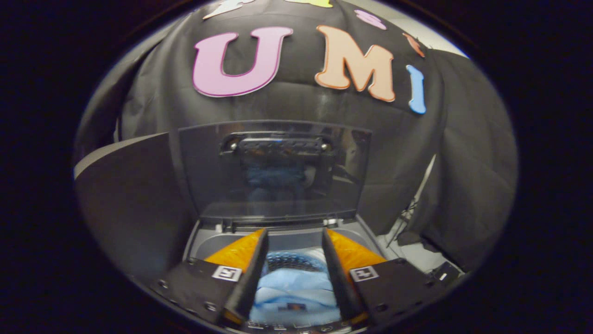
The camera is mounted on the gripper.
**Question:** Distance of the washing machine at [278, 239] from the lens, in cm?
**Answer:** Approx. 28.3 centimetres

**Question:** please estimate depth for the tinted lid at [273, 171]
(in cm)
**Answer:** Approx. 25.7 centimetres

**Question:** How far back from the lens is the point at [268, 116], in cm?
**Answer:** Approx. 39.9 centimetres

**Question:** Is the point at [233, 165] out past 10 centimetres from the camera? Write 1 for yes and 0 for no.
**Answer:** 1

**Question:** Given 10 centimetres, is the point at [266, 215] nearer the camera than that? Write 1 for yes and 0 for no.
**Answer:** 0

